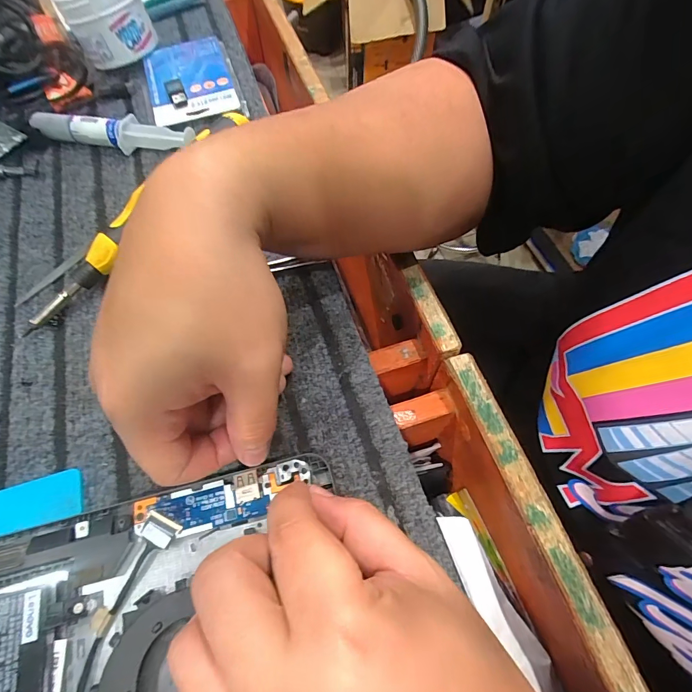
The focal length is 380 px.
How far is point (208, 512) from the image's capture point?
0.19m

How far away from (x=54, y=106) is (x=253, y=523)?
1.404ft

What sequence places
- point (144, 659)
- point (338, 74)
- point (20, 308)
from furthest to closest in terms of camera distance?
point (338, 74)
point (20, 308)
point (144, 659)

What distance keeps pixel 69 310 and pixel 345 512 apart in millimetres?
242

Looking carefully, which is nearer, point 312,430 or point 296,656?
point 296,656

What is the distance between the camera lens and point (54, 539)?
18.4cm

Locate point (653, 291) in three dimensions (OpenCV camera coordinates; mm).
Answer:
(153, -26, 200)

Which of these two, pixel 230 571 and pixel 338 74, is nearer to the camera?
pixel 230 571

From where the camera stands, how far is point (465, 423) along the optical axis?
24.4cm

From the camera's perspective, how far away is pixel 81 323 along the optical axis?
0.845 ft

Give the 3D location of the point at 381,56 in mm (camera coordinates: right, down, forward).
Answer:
(128, -1092, 1509)

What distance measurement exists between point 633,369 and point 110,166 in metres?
0.42

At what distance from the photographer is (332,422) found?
0.22m

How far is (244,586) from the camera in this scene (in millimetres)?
121

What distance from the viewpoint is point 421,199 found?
223 mm

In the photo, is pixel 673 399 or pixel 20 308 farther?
pixel 20 308

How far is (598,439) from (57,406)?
0.34 meters

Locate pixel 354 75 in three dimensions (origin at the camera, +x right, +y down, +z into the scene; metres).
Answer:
(0.027, -1.070, 1.577)

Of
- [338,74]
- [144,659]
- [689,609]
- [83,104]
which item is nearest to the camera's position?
[144,659]

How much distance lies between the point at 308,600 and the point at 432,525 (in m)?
0.10

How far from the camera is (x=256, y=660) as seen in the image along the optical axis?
0.344 feet

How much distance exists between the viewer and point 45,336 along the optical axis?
0.827ft

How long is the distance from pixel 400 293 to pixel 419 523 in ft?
0.53
